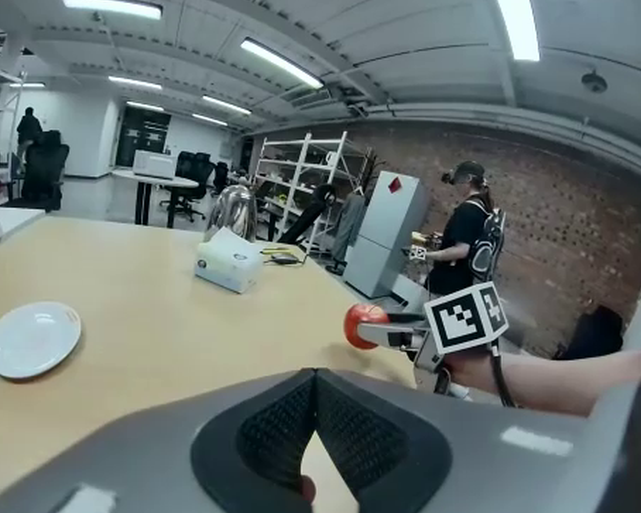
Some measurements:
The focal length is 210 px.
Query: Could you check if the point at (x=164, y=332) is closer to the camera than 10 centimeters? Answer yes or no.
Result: No.
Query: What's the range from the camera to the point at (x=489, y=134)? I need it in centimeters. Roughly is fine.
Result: 198 centimeters.
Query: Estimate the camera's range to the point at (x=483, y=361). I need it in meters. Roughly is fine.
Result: 0.21 meters.
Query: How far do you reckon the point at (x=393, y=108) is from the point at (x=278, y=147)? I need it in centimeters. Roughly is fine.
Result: 291 centimeters.
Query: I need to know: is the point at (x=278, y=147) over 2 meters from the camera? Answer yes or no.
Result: Yes.
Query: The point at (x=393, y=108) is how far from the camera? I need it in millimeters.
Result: 2521 millimeters.
